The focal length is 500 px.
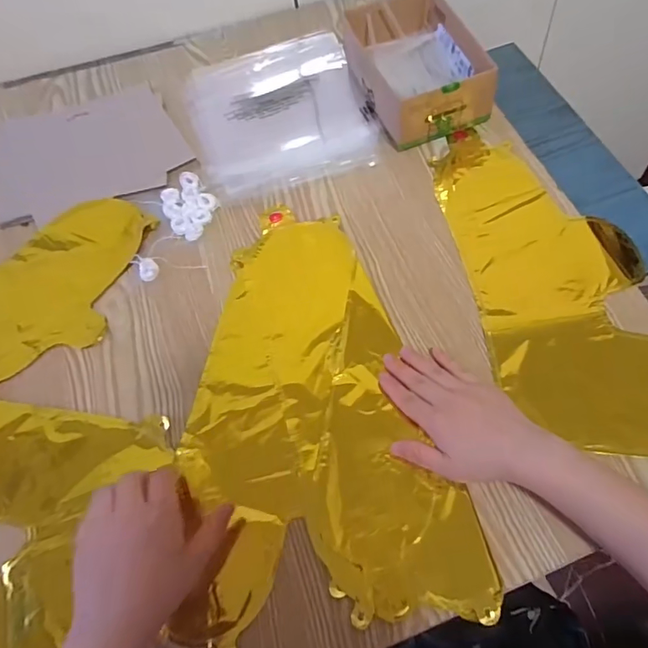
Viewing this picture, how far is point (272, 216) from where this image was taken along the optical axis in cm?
56.7

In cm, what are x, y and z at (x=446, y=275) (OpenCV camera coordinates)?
(12.8, -5.0, 50.3)

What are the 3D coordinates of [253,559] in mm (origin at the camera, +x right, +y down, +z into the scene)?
(-56, 192, 408)

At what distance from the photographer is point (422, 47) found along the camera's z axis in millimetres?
632

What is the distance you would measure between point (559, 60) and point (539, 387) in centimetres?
133.9

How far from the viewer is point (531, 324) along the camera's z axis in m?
0.459

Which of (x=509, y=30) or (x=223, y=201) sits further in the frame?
(x=509, y=30)

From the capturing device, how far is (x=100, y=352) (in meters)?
0.519

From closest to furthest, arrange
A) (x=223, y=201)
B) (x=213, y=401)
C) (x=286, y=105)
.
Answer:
(x=213, y=401) < (x=223, y=201) < (x=286, y=105)

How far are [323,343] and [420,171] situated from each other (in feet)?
0.802

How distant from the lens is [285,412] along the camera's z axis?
45.9 centimetres

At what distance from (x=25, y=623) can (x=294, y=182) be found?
483 mm

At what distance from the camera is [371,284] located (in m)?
0.507

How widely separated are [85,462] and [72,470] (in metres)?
0.013

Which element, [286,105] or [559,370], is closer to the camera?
[559,370]

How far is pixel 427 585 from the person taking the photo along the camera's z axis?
37.1cm

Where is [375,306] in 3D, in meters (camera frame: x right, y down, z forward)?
(0.053, -0.018, 0.491)

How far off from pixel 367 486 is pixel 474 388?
12.3cm

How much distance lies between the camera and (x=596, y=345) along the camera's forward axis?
0.440 metres

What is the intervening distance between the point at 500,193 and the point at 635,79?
108.0cm

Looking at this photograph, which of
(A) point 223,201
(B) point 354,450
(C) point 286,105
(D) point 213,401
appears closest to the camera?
(B) point 354,450

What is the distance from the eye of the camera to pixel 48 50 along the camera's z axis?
0.771 meters
